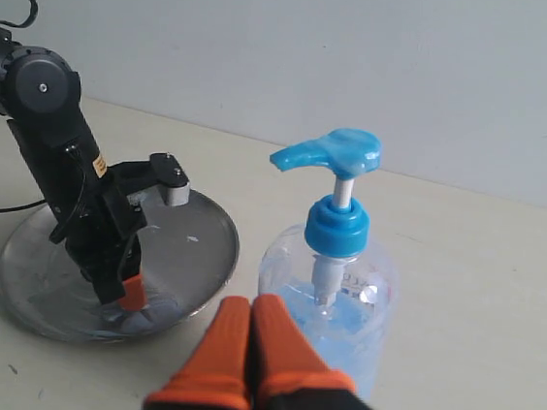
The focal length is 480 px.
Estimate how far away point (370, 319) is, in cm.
27.7
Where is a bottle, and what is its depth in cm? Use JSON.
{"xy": [334, 275], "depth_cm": 27.4}
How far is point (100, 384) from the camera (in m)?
0.422
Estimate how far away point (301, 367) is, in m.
0.083
